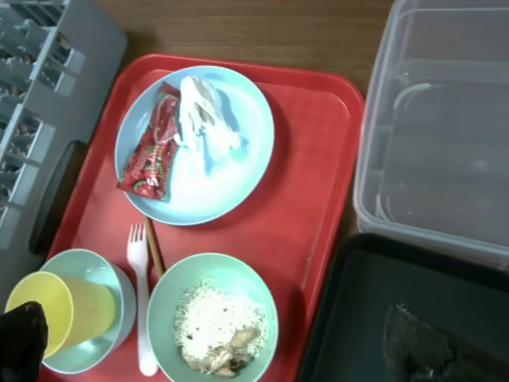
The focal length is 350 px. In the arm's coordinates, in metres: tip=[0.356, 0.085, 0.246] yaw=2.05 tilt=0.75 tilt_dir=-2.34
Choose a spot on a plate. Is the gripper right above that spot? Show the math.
Plate: pixel (204, 193)
Going straight down, the gripper lands at: (291, 300)
Offset right in the picture ≈ -0.087 m
Offset up in the picture ≈ 0.110 m
Picture right, in the arm's axes = (cos(yaw), sin(yaw)) = (cos(2.05), sin(2.05)) = (-0.461, 0.887)
Picture up, in the arm's axes = (-sin(yaw), cos(yaw)) = (-0.887, -0.461)
Move = offset right * picture right + offset up * picture up = -0.087 * (-0.461, 0.887) + 0.110 * (-0.887, -0.461) = (-0.057, -0.128) m
Target = tip + move = (0.356, 0.085) + (-0.057, -0.128) = (0.299, -0.043) m
Distance to move = sqrt((-0.057)^2 + (-0.128)^2) = 0.140 m
Lined up (within 0.02 m)? 0.140 >= 0.02, so no
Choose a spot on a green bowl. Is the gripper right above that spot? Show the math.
Green bowl: pixel (233, 277)
Going straight down, the gripper lands at: (291, 300)
Offset right in the picture ≈ -0.052 m
Offset up in the picture ≈ 0.021 m
Picture right, in the arm's axes = (cos(yaw), sin(yaw)) = (cos(2.05), sin(2.05)) = (-0.461, 0.887)
Picture up, in the arm's axes = (-sin(yaw), cos(yaw)) = (-0.887, -0.461)
Move = offset right * picture right + offset up * picture up = -0.052 * (-0.461, 0.887) + 0.021 * (-0.887, -0.461) = (0.005, -0.056) m
Target = tip + move = (0.356, 0.085) + (0.005, -0.056) = (0.361, 0.029) m
Distance to move = sqrt(0.005^2 + (-0.056)^2) = 0.056 m
Lined up (within 0.02 m)? 0.056 >= 0.02, so no
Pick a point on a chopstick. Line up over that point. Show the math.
Chopstick: pixel (146, 220)
Going straight down, the gripper lands at: (291, 300)
Offset right in the picture ≈ -0.153 m
Offset up in the picture ≈ 0.084 m
Picture right, in the arm's axes = (cos(yaw), sin(yaw)) = (cos(2.05), sin(2.05)) = (-0.461, 0.887)
Picture up, in the arm's axes = (-sin(yaw), cos(yaw)) = (-0.887, -0.461)
Move = offset right * picture right + offset up * picture up = -0.153 * (-0.461, 0.887) + 0.084 * (-0.887, -0.461) = (-0.004, -0.174) m
Target = tip + move = (0.356, 0.085) + (-0.004, -0.174) = (0.352, -0.089) m
Distance to move = sqrt((-0.004)^2 + (-0.174)^2) = 0.174 m
Lined up to begin with (within 0.02 m)? 0.174 >= 0.02, so no
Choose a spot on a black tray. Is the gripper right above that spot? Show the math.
Black tray: pixel (497, 310)
Going straight down, the gripper lands at: (291, 300)
Offset right in the picture ≈ 0.163 m
Offset up in the picture ≈ -0.006 m
Picture right, in the arm's axes = (cos(yaw), sin(yaw)) = (cos(2.05), sin(2.05)) = (-0.461, 0.887)
Picture up, in the arm's axes = (-sin(yaw), cos(yaw)) = (-0.887, -0.461)
Move = offset right * picture right + offset up * picture up = 0.163 * (-0.461, 0.887) + (-0.006) * (-0.887, -0.461) = (-0.070, 0.147) m
Target = tip + move = (0.356, 0.085) + (-0.070, 0.147) = (0.286, 0.232) m
Distance to move = sqrt((-0.070)^2 + 0.147^2) = 0.163 m
Lined up (within 0.02 m)? 0.163 >= 0.02, so no
